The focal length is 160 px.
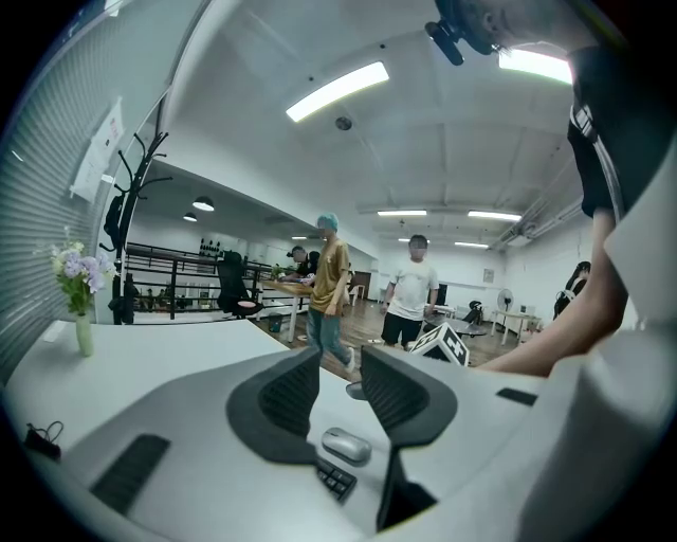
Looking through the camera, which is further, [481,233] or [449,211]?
[481,233]

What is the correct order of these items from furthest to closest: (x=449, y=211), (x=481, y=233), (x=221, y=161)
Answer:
(x=481, y=233)
(x=449, y=211)
(x=221, y=161)

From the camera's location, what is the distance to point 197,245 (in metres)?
5.142

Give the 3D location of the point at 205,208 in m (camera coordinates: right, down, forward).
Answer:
(-3.104, -1.444, 2.909)

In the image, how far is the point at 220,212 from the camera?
203.99 inches

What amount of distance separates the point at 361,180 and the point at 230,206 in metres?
5.159

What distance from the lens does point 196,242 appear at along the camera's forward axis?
5.093m

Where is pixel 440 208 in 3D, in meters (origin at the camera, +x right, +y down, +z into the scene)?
(3.049, -1.864, 4.117)

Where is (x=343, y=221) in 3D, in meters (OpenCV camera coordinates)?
(0.126, -1.463, 4.686)

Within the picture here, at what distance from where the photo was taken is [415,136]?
2194mm

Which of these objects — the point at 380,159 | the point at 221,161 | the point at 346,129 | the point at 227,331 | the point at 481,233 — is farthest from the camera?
the point at 481,233

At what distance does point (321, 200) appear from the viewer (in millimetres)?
3735

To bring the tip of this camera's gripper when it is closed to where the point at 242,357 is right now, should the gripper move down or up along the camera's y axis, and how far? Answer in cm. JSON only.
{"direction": "down", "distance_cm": 27.6}

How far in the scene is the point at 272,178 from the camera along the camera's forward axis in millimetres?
2564

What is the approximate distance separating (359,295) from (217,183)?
530.7 centimetres

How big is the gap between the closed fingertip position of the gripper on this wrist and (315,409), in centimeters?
40.4

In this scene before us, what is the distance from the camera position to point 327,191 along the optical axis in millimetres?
3880

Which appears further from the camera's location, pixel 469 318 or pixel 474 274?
pixel 474 274

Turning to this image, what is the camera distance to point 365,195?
4708 millimetres

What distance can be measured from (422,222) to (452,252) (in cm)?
165.0

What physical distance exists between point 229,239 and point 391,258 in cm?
698.6

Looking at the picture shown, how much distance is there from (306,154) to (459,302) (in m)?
6.942

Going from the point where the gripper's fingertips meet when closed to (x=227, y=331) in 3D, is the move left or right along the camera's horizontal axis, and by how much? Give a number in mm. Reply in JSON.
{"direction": "left", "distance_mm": 547}

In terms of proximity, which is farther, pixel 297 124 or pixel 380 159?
pixel 380 159

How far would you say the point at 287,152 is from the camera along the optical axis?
2686 mm

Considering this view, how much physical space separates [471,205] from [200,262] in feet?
21.142

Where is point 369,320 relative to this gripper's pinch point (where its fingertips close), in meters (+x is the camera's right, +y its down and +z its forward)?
(0.791, 1.264, 3.882)
